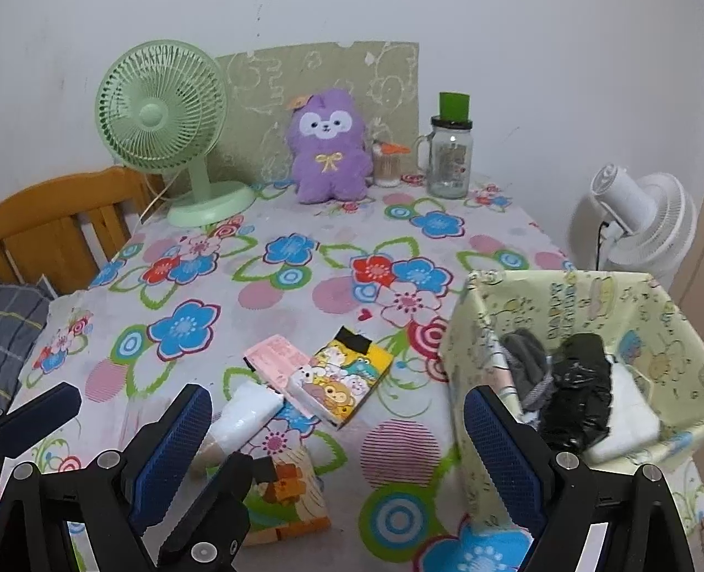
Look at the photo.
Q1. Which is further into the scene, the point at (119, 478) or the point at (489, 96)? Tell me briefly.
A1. That would be the point at (489, 96).

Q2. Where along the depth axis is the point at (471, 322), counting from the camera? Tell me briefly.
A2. Approximately 0.198 m.

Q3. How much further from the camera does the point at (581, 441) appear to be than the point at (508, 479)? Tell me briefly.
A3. Approximately 0.092 m.

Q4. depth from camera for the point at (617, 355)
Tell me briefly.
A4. Approximately 0.246 m.

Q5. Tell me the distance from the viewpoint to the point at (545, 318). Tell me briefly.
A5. Around 0.233 m.

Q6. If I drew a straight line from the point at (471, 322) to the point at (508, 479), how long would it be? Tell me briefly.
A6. They're about 0.130 m apart.

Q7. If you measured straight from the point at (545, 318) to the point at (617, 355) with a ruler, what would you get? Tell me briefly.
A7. Estimated: 0.112 m.

